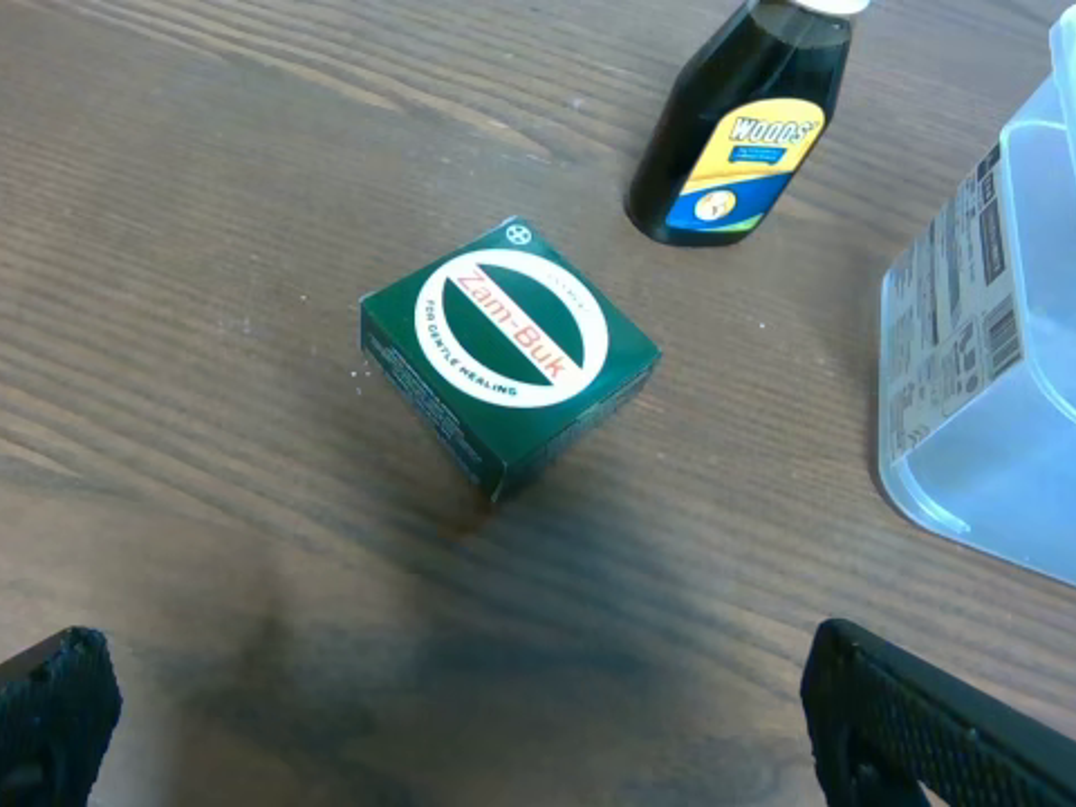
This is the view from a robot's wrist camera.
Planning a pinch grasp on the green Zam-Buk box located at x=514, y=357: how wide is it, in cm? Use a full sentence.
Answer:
The width across the green Zam-Buk box located at x=514, y=357 works out to 6cm.
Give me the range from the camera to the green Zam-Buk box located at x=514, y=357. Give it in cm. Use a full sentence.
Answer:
In this image, the depth of the green Zam-Buk box located at x=514, y=357 is roughly 20cm.
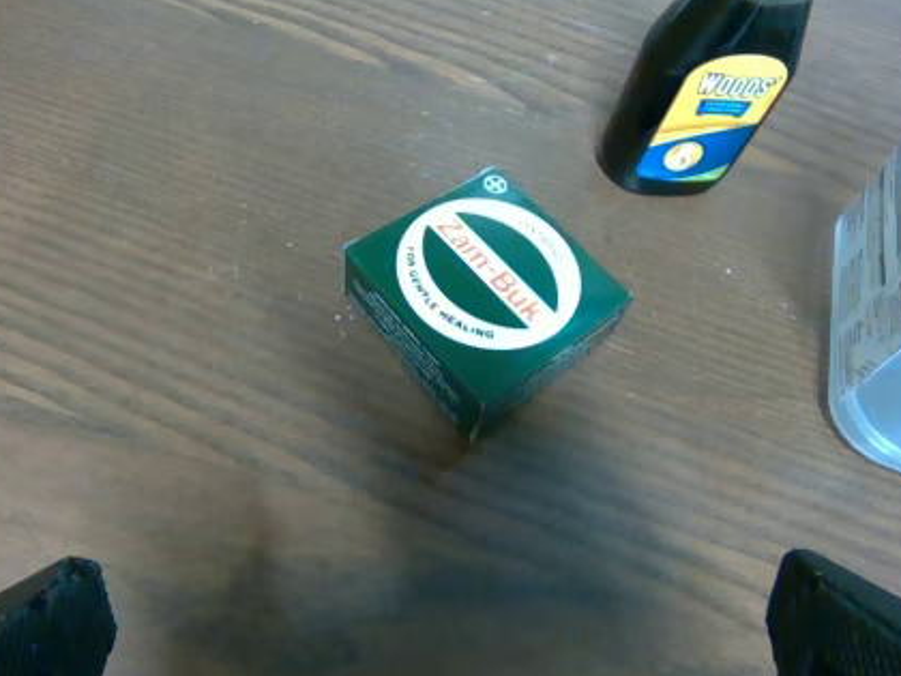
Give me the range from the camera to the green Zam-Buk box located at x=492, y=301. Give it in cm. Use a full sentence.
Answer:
In this image, the depth of the green Zam-Buk box located at x=492, y=301 is roughly 20cm.
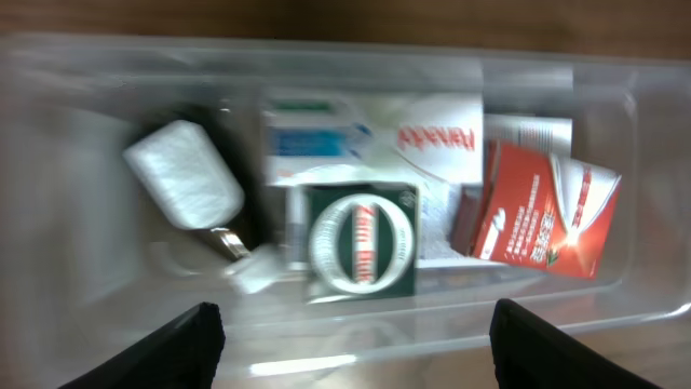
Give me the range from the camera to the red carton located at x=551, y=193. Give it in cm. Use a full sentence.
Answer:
In this image, the depth of the red carton located at x=551, y=193 is roughly 20cm.
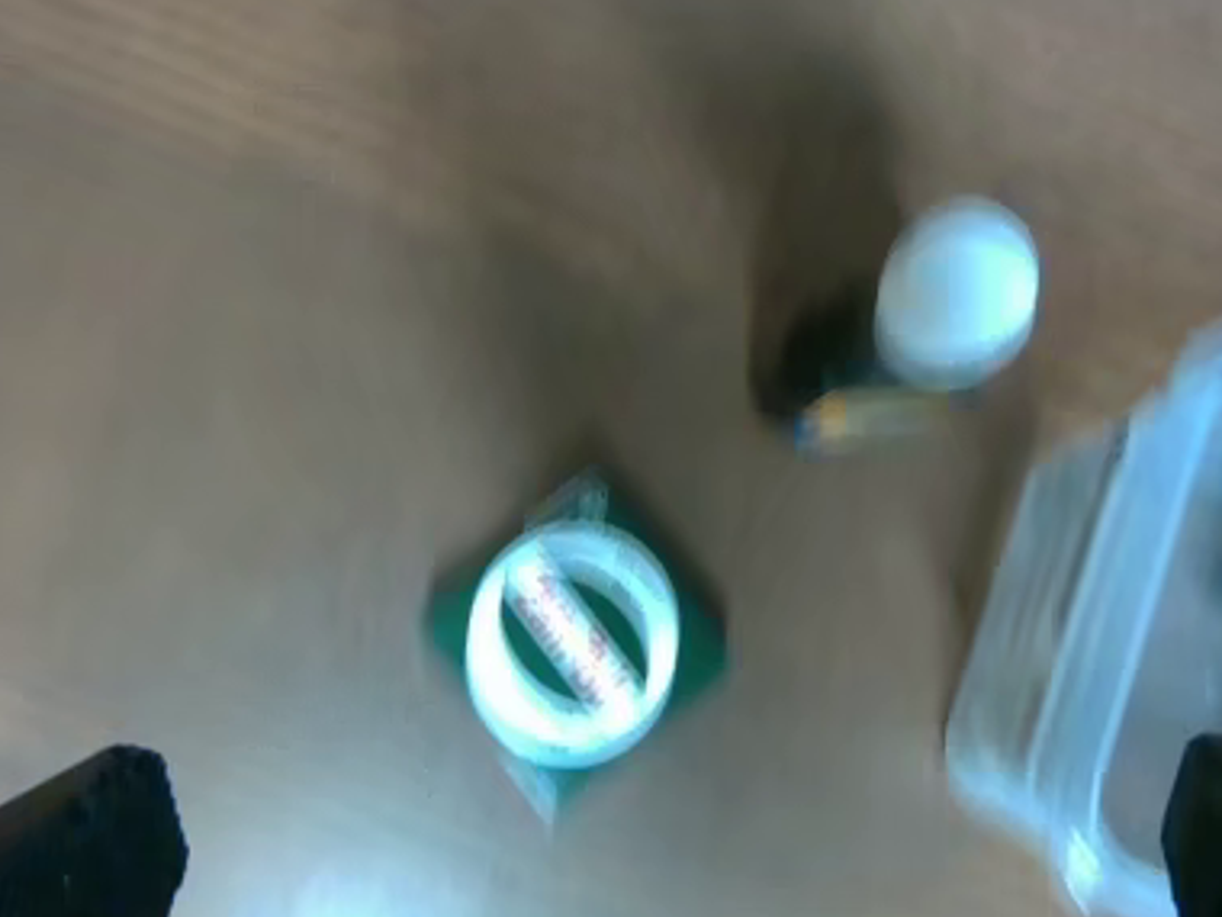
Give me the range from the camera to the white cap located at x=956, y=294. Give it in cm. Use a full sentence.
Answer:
In this image, the depth of the white cap located at x=956, y=294 is roughly 22cm.
